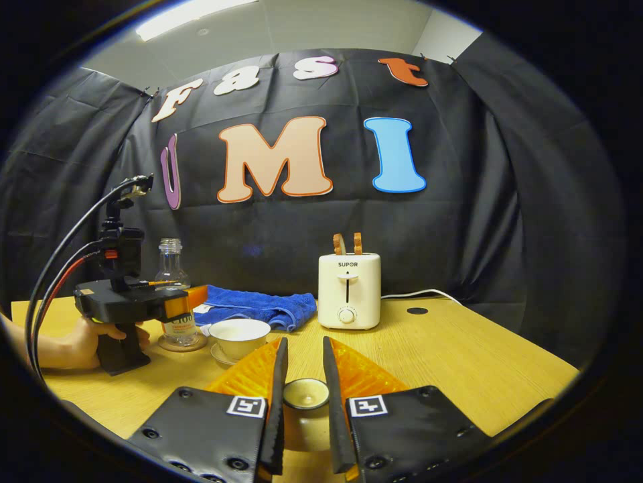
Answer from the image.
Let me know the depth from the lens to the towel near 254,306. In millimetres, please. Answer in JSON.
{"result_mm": 453}
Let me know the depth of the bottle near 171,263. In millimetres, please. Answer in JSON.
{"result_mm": 283}
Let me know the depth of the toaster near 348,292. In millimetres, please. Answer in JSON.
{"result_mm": 397}
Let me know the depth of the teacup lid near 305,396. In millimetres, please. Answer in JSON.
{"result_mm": 83}
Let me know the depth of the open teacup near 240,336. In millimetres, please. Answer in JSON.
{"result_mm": 250}
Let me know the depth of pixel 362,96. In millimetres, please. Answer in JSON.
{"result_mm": 605}
